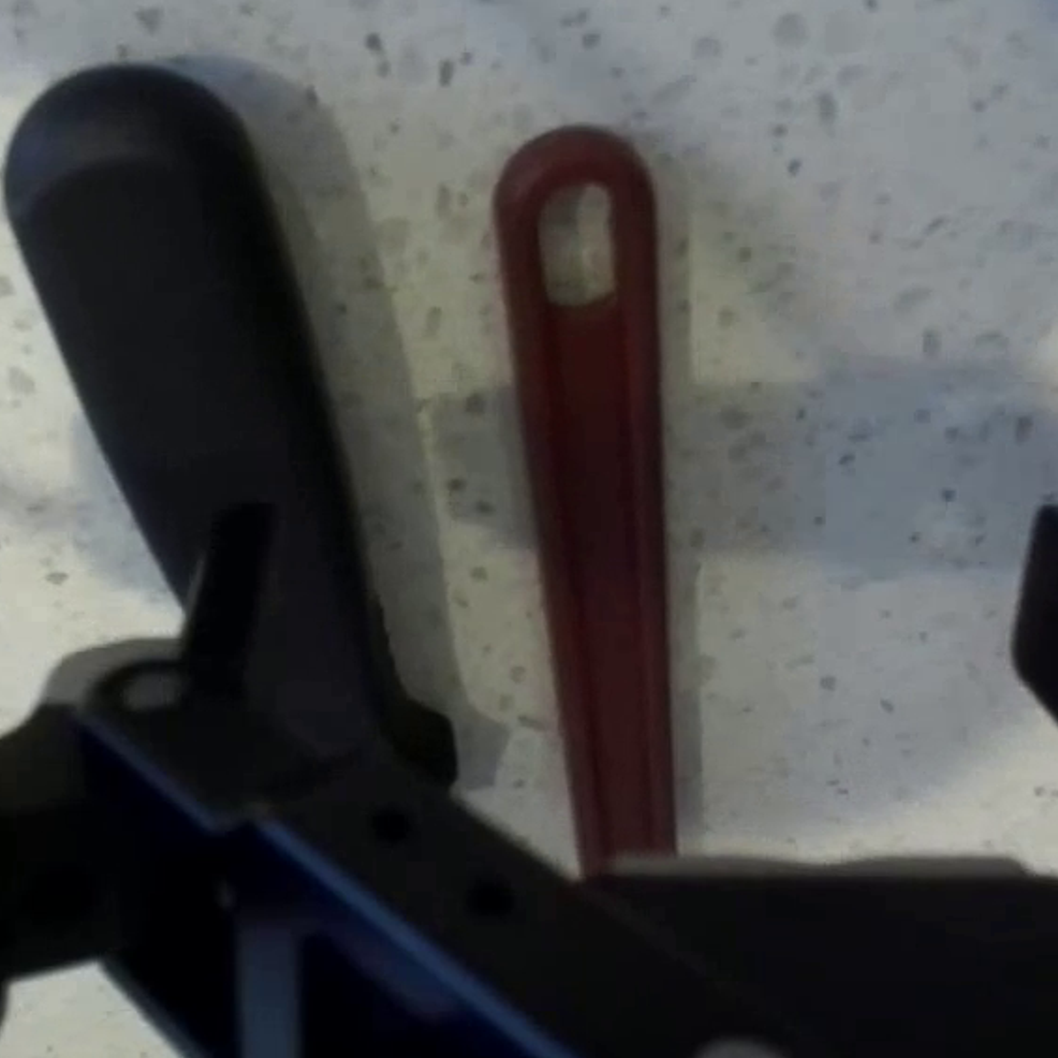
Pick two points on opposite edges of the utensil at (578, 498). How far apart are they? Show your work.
Actual size ≈ 1.8 cm
Endpoints: (532, 504), (664, 489)
Size in the image = √((664 − 532)² + (504 − 489)²) = 133 px
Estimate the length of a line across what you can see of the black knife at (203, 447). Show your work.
Actual size ≈ 2.8 cm
Endpoints: (114, 479), (328, 404)
Size in the image = √((328 − 114)² + (479 − 404)²) = 227 px
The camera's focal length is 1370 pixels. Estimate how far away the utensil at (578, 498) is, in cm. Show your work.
Distance from the camera = focal length × actual size / size in the image = 1370 × 1.8 / 133 = 18.5 cm
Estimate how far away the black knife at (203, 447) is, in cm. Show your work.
Distance from the camera = focal length × actual size / size in the image = 1370 × 2.8 / 227 = 16.9 cm
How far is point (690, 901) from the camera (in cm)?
9.2
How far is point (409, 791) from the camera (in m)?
0.095
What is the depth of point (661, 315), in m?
0.181
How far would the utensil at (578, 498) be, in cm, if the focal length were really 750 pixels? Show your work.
Distance from the camera = focal length × actual size / size in the image = 750 × 1.8 / 133 = 10.2 cm
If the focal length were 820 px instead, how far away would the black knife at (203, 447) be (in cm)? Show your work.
Distance from the camera = focal length × actual size / size in the image = 820 × 2.8 / 227 = 10.1 cm
